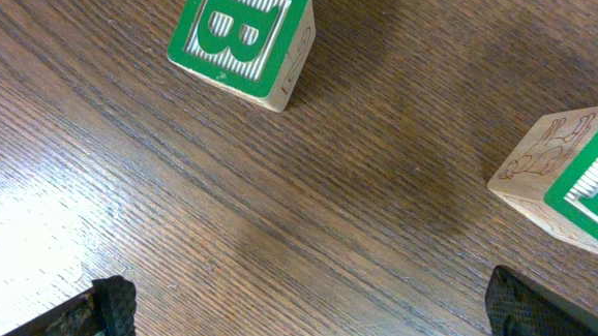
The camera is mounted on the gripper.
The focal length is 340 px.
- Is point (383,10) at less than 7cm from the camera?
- no
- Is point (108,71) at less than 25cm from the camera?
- yes
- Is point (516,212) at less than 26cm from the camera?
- yes
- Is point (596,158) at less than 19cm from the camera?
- yes
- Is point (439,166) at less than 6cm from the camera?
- no
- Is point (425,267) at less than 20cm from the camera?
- yes
